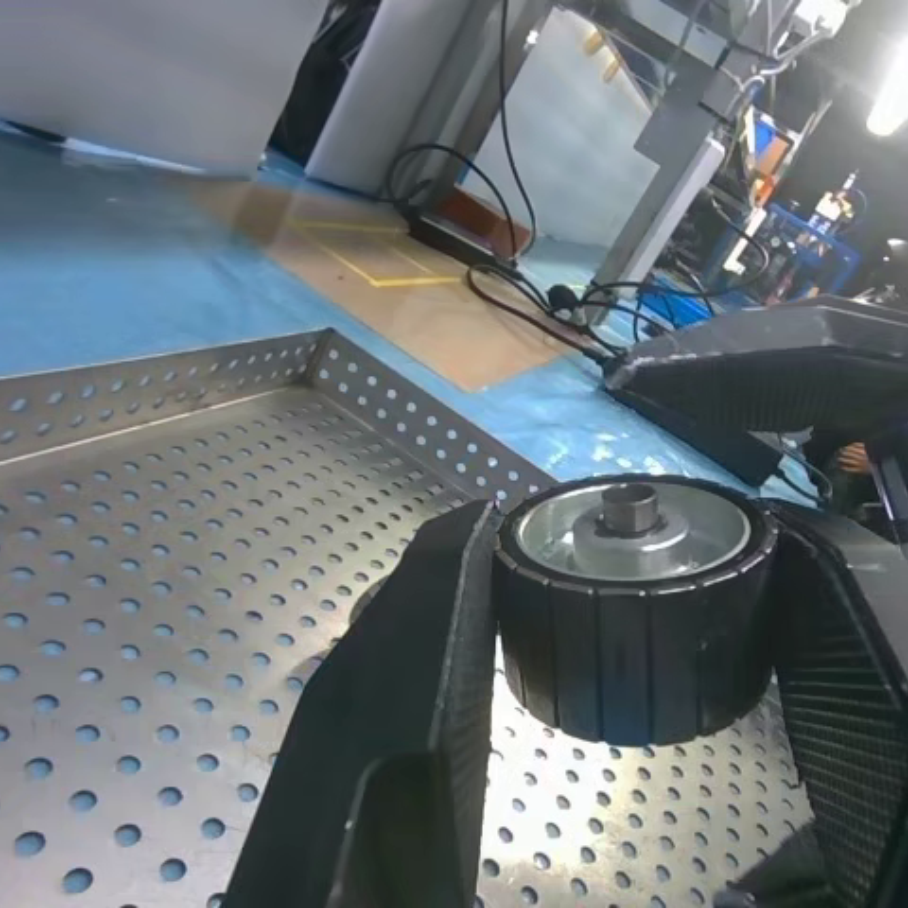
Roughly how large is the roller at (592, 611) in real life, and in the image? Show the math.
Actual size: about 3.4 cm
Edge pixels: (496, 611), (768, 611)
Size in the image = 768 - 496 = 272 px
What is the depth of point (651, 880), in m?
0.256
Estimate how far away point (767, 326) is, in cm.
11.5
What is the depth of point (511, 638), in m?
0.097
